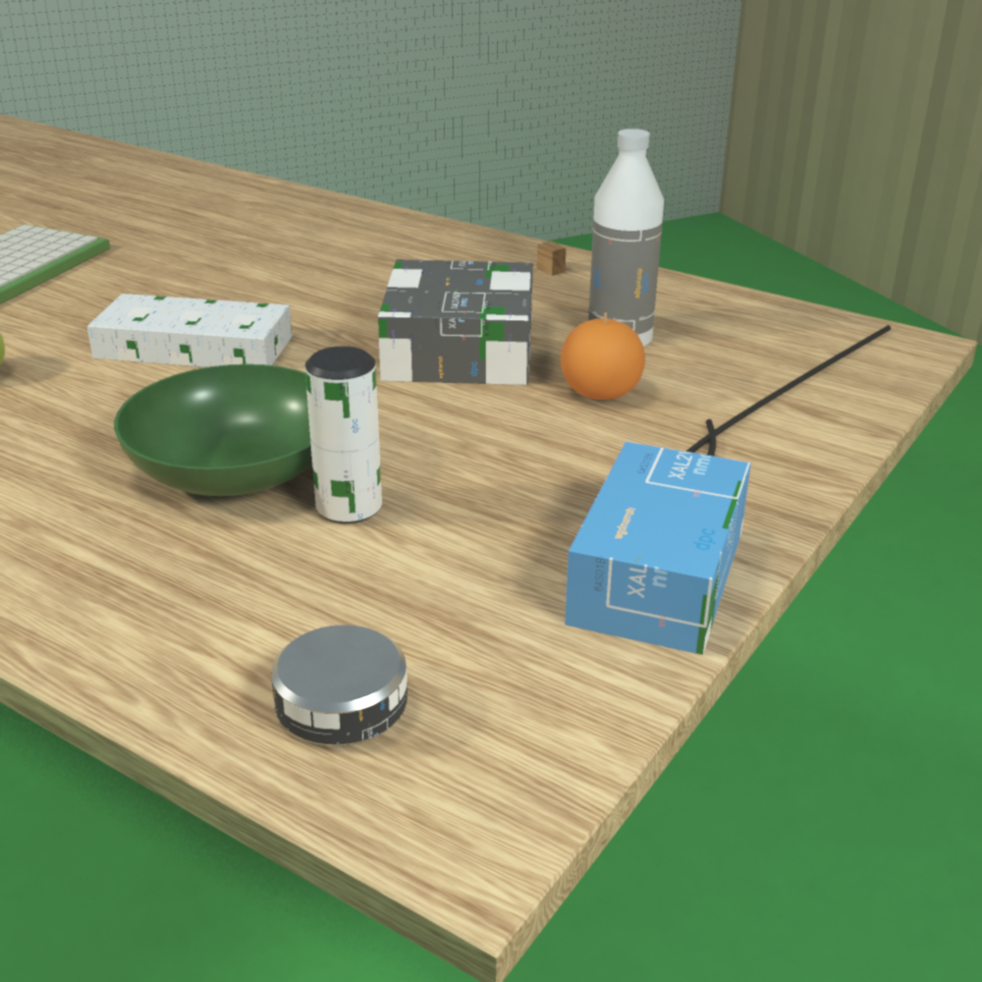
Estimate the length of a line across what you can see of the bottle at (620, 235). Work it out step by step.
True span: about 6.7 cm
Opposite edges: (593, 233), (660, 238)
Span in the image = sqrt((660 - 593)^2 + (238 - 233)^2) = 67 px
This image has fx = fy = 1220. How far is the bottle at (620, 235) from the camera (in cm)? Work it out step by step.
Depth = focal length * true span / span in the image = 1220 * 6.7 / 67 = 122.0 cm
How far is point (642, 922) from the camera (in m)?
1.711
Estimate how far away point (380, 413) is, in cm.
113.2
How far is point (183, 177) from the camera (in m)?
1.739
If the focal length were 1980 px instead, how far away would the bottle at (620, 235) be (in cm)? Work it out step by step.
Depth = focal length * true span / span in the image = 1980 * 6.7 / 67 = 198.0 cm
